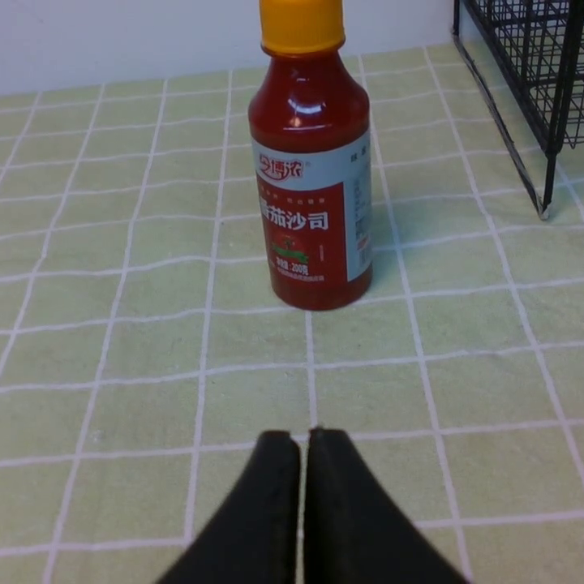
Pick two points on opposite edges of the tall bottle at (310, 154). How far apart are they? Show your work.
Real size ≈ 4.9 cm
Opposite edges: (253, 157), (372, 151)
Size in pixels = sqrt((372 - 253)^2 + (157 - 151)^2) = 119 px
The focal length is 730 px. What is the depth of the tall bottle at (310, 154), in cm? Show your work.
Depth = focal length * real size / size in pixels = 730 * 4.9 / 119 = 30.1 cm
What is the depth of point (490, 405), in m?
0.297
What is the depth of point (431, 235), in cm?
38.4
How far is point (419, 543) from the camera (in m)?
0.082
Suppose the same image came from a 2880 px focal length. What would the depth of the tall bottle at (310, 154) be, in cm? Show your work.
Depth = focal length * real size / size in pixels = 2880 * 4.9 / 119 = 118.6 cm
